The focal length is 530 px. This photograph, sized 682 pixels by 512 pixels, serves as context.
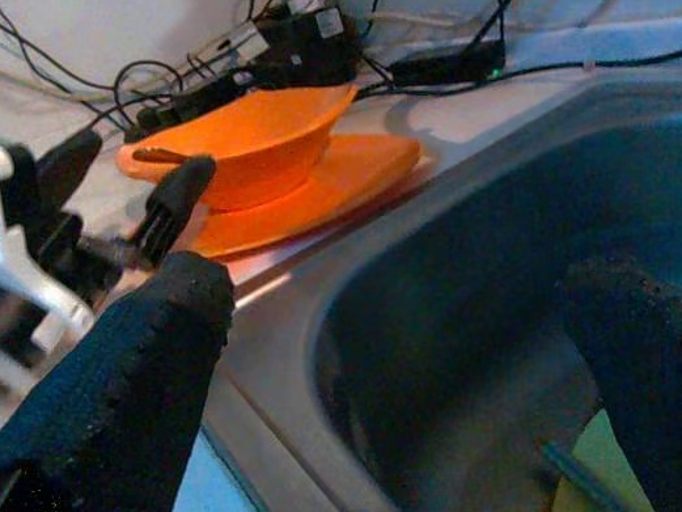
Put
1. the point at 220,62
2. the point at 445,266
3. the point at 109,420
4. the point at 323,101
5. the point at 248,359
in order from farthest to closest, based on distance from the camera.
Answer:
the point at 220,62, the point at 323,101, the point at 445,266, the point at 248,359, the point at 109,420

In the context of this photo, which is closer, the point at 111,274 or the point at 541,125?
the point at 111,274

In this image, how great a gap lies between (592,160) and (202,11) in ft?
2.309

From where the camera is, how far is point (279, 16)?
29.63 inches

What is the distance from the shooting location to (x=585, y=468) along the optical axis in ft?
1.087

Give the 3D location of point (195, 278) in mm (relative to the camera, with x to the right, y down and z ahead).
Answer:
(-25, 4, 91)

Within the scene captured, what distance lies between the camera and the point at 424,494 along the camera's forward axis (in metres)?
0.345

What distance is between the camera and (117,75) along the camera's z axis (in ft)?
2.623

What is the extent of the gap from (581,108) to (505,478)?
0.293m

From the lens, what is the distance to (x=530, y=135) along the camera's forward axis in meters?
0.397

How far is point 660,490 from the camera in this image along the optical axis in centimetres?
7.2

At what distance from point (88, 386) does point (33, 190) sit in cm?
20.6

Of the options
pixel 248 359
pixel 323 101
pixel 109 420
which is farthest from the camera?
pixel 323 101

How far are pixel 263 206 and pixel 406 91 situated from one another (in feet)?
0.903

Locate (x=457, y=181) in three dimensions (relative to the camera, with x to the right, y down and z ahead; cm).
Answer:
(8.5, -5.4, 37.1)

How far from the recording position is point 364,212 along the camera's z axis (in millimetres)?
361

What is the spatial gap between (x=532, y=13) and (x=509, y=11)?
0.027m

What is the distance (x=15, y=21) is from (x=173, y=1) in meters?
0.223

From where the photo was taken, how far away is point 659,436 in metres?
0.071

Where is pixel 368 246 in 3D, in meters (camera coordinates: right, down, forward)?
(0.018, -0.006, 0.327)

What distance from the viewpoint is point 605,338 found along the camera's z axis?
0.083 m

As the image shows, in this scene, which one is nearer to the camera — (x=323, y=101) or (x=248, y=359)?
(x=248, y=359)

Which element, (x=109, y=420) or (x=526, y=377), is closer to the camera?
(x=109, y=420)
